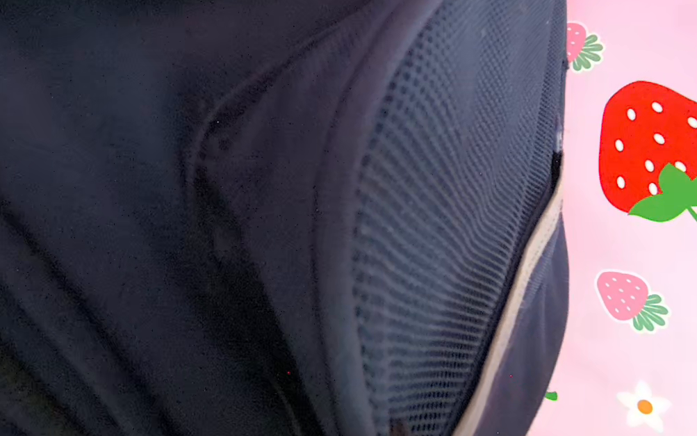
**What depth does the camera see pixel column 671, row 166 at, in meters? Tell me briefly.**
It's roughly 0.633 meters from the lens.

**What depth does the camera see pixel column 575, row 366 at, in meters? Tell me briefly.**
It's roughly 0.711 meters from the lens.

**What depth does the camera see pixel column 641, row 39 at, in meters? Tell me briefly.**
It's roughly 0.647 meters from the lens.

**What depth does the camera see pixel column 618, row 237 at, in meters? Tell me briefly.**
It's roughly 0.672 meters from the lens.

